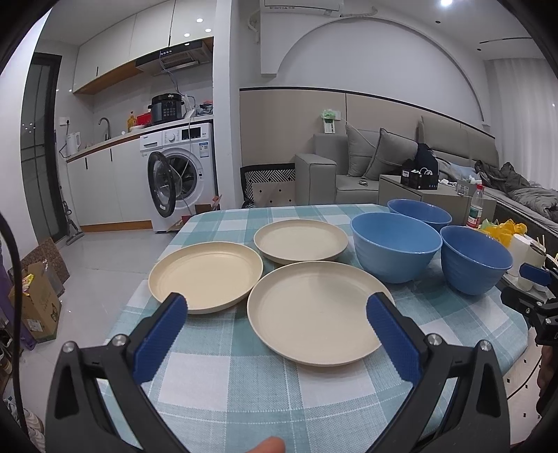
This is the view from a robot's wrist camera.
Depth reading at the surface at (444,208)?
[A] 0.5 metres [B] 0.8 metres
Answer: B
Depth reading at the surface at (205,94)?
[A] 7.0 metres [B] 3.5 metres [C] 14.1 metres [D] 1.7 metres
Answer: D
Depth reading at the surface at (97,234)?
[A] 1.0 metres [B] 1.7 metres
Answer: B
